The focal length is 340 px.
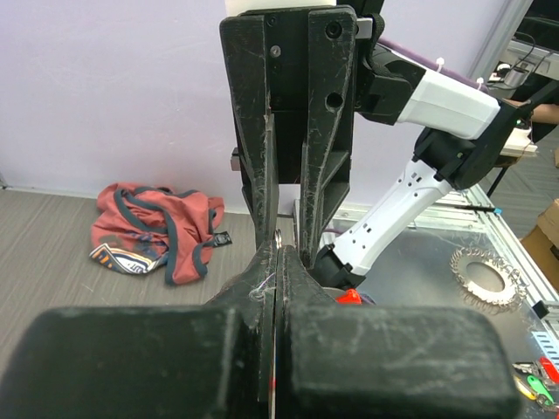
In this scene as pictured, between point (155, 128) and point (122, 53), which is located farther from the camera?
point (155, 128)

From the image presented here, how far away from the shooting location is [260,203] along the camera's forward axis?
16.5cm

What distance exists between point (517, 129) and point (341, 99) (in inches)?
53.48

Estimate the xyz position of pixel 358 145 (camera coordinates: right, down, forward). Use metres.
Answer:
(0.180, -0.150, 0.780)

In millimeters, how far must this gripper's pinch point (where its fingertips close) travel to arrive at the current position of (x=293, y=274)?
46

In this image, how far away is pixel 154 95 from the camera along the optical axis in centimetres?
68.4

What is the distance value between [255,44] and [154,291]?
55.8 centimetres

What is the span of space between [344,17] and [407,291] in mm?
654

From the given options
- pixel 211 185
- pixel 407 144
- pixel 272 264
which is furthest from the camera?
pixel 211 185

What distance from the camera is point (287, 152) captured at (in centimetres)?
21.3

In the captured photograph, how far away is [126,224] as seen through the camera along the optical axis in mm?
668

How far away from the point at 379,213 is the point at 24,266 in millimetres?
639

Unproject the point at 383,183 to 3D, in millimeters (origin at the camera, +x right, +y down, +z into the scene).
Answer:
(258, -68, 853)

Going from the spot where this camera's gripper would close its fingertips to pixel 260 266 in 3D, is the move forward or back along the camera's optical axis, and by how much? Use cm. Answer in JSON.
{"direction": "back", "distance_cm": 3.9}

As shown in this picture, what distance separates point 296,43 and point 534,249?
4.065ft

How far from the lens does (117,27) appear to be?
60.0 centimetres

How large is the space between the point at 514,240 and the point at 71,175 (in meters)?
1.12

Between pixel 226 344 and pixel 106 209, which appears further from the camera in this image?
pixel 106 209

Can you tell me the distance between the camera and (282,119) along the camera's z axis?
0.20 metres

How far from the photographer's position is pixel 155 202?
2.267 feet

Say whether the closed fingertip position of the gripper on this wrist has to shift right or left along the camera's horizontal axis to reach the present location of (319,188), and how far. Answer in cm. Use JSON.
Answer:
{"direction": "right", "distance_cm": 2.1}

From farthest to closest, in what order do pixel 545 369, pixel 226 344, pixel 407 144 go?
pixel 407 144 → pixel 545 369 → pixel 226 344

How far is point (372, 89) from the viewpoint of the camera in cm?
27.6

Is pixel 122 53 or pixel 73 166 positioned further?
pixel 73 166

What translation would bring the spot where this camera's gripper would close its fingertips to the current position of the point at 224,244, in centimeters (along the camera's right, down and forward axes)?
(-11.5, 5.6, 58.3)

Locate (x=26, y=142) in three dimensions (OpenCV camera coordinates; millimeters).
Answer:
(-558, -150, 746)

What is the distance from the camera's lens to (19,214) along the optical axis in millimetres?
711
